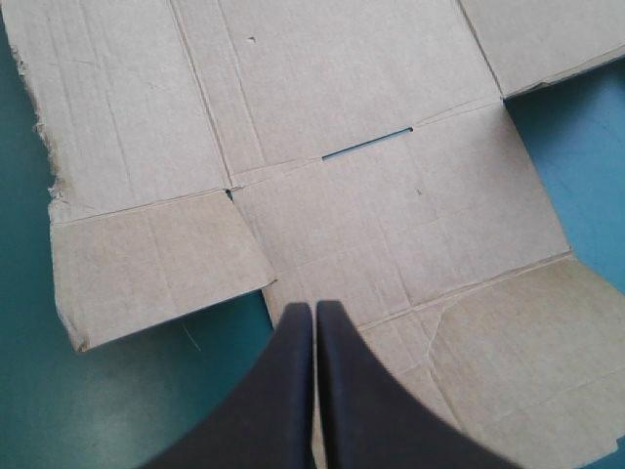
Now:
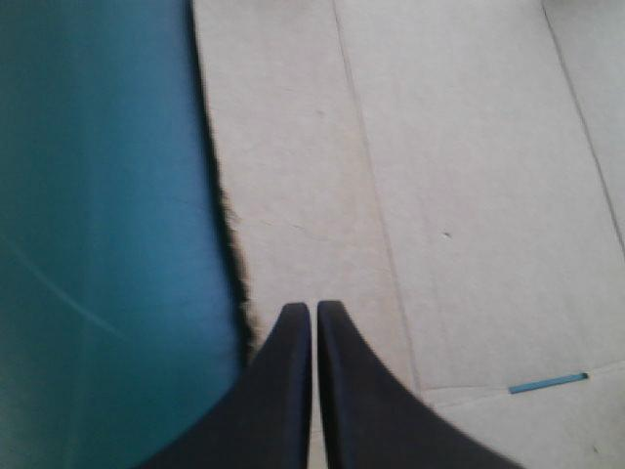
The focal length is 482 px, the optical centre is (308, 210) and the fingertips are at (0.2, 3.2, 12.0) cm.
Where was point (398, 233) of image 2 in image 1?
[201, 50]
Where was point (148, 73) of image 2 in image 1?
out of view
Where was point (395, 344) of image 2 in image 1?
[204, 143]
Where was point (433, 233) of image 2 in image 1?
[236, 40]
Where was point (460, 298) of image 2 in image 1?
[267, 90]
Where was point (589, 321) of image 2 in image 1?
[413, 80]
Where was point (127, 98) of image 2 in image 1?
out of view
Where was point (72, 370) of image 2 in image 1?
out of view
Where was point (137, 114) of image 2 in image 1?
out of view
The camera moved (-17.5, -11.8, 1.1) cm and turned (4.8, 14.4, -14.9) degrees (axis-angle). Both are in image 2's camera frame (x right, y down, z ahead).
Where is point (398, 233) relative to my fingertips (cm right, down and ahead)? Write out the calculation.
Same point in image 1: (201, 50)
Lens distortion: small
Without the rotation = (201, 50) rotated by (-4.8, -14.4, 14.9) degrees = (114, 43)
Parallax in x = 114 - 398 = -284 px
Pixels from centre = 114 - 308 = -194 px
Depth = (focal length * move right - pixels from centre * move ahead) / parallax = (482 * (-17.5) - (-194) * 1.1) / (-284) = (-8435 - (-213.4)) / (-284) = -8221.6 / (-284) = 28.9 cm
Right of the camera = (x - centre x) * depth / focal length = (398 - 308) * 28.9 / 482 = 5.4 cm
Down from the camera = (y - centre y) * depth / focal length = (233 - 210) * 28.9 / 482 = 1.4 cm
From the fingertips = (right, down, depth) - fingertips = (5.4, 1.4, 28.9) - (0.2, 3.2, 12.0) = (5.2, -1.8, 16.9) cm
If I closed now, would that point be between the fingertips? no
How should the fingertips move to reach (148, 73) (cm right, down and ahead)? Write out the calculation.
Same point in image 1: out of view, so can't triangulate
Depth by eye ≈ 27.0 cm
Right of the camera = (x - centre x) * depth / focal length = (148 - 308) * 27.0 / 482 = -9.0 cm
Down from the camera = (y - centre y) * depth / focal length = (73 - 210) * 27.0 / 482 = -7.7 cm
From the fingertips = (right, down, depth) - fingertips = (-9.0, -7.7, 27.0) - (0.2, 3.2, 12.0) = (-9.2, -10.9, 15.0) cm
If I closed now, would that point be between the fingertips? no
